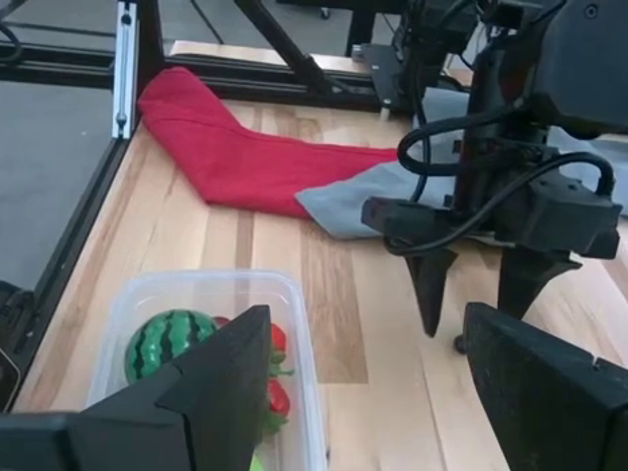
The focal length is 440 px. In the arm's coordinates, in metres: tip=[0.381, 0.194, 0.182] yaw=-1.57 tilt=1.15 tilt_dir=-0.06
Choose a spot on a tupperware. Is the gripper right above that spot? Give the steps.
Tupperware: at (205, 280)
Where the gripper would land: below the image
Error right in the image ~ -0.073 m
Error up in the image ~ 0.128 m
Image right, in the arm's axes = (cos(yaw), sin(yaw)) = (cos(-1.57), sin(-1.57)) = (0.001, -1.000)
Image up, in the arm's axes = (-sin(yaw), cos(yaw)) = (1.000, 0.001)
Move = error right * image right + error up * image up = -0.073 * (0.001, -1.000) + 0.128 * (1.000, 0.001) = (0.128, 0.073) m
Goal = tip + move = (0.381, 0.194) + (0.128, 0.073) = (0.509, 0.267) m
Length of the move = sqrt(0.128**2 + 0.073**2) = 0.147 m
Lined up (within 0.02 m)? 0.147 >= 0.02, so no
